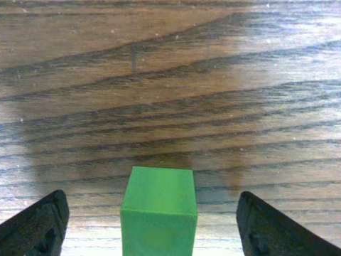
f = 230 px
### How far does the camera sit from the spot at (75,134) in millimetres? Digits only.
94

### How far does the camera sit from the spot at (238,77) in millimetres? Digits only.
84

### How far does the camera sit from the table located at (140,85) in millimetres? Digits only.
86

